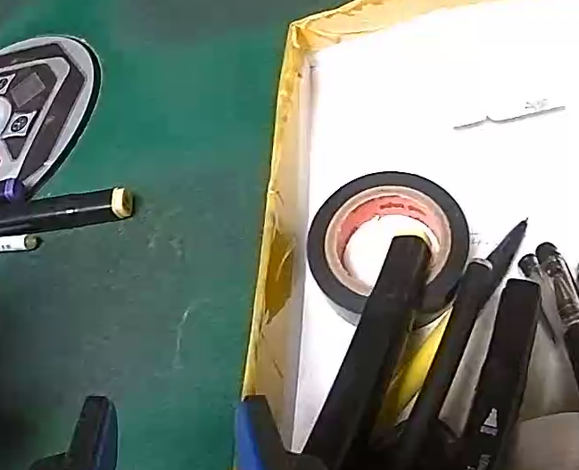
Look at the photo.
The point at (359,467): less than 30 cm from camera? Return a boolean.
True
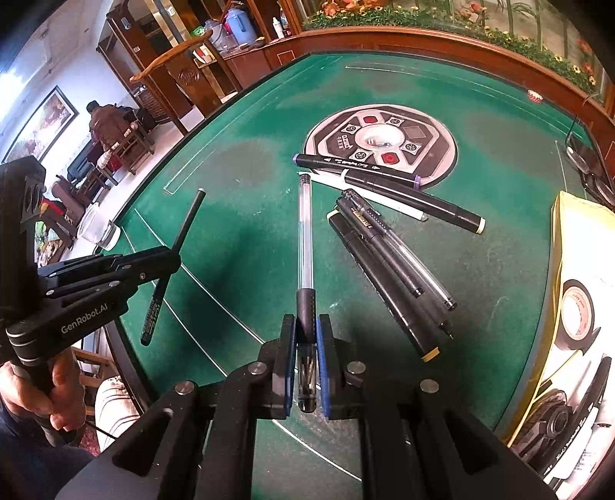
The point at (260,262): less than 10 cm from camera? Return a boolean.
False
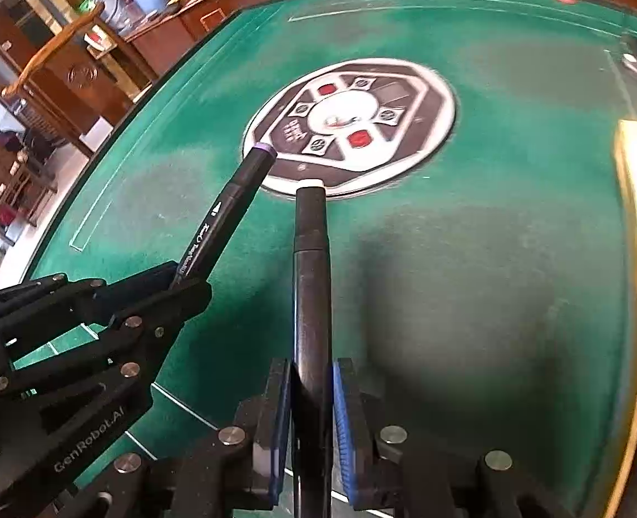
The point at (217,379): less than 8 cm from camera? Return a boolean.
False
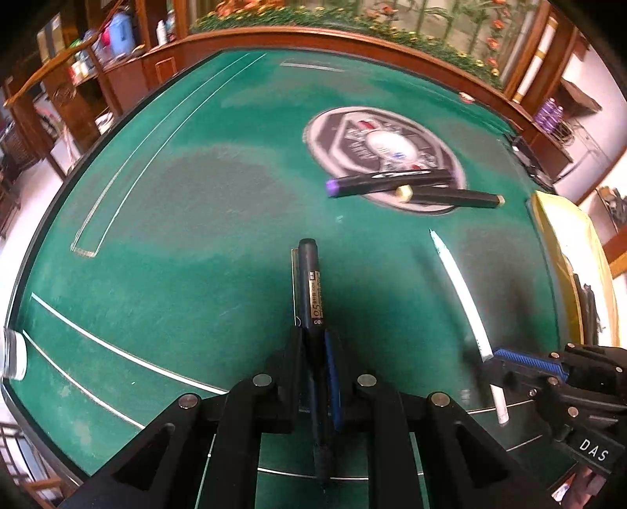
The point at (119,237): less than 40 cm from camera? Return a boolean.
True
